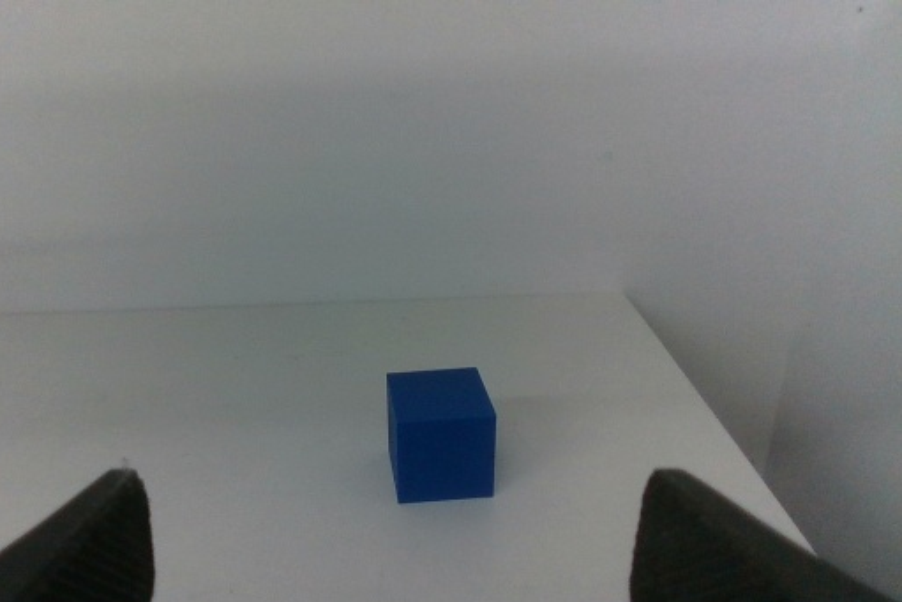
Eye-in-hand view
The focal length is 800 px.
Operator: How much jaw opening does the blue cube require?
1) 1 inch 2) 2 inches
Robot: 2
